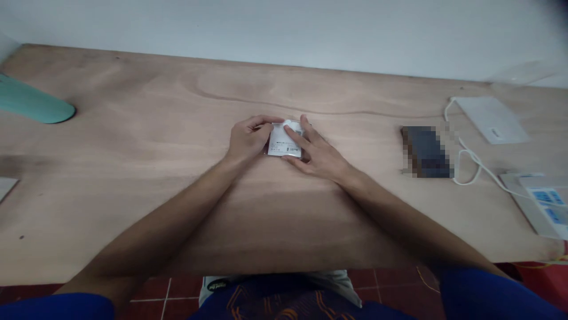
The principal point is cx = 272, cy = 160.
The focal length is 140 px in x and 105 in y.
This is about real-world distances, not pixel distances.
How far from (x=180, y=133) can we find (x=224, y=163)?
0.153m

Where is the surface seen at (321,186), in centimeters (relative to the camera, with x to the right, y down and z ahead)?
(9.7, 6.8, 27.6)

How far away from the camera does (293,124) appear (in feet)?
0.909

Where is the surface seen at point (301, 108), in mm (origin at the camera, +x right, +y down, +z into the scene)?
(70, -167, 337)

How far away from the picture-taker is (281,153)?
280 millimetres

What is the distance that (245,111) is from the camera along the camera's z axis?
0.319 m

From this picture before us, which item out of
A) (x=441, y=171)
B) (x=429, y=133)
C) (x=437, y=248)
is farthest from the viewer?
(x=429, y=133)

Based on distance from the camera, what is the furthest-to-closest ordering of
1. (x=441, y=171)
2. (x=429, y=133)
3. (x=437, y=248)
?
(x=429, y=133) > (x=441, y=171) > (x=437, y=248)

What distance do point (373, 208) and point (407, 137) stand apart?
0.824 ft

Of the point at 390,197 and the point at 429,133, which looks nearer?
the point at 390,197

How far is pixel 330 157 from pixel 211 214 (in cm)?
24.2

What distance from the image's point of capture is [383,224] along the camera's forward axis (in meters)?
0.237

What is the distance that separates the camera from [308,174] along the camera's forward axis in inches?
10.08

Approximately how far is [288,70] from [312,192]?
41.8cm

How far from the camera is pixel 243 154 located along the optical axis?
225 millimetres

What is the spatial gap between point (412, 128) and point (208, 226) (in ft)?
1.684

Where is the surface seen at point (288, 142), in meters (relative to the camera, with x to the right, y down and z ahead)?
(0.031, -0.047, 0.276)

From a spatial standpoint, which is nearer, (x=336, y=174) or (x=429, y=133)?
(x=336, y=174)

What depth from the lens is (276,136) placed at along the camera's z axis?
27.4 cm

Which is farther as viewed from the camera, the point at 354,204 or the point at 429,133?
the point at 429,133

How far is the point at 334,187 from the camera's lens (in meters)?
0.278

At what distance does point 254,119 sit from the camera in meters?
0.237

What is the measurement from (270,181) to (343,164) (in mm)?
138
